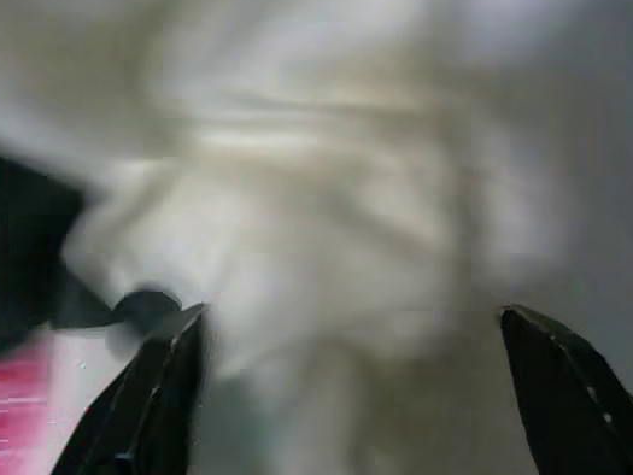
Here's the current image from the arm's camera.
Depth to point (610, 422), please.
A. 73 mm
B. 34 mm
A. 73 mm
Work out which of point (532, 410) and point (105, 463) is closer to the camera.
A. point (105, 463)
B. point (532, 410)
A. point (105, 463)
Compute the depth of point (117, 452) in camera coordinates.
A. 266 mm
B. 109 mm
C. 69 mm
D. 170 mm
C. 69 mm
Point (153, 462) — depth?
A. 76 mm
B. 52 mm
A. 76 mm
